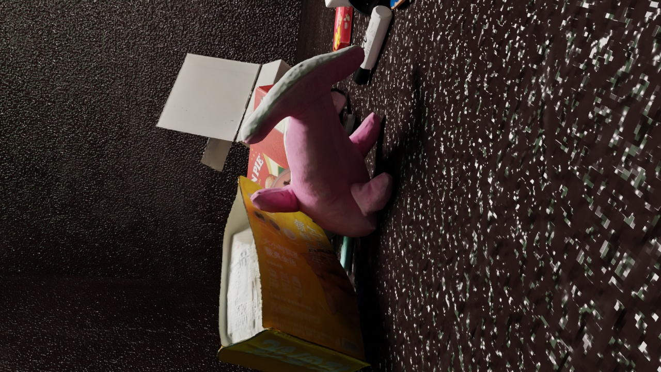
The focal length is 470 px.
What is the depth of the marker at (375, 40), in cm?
63.2
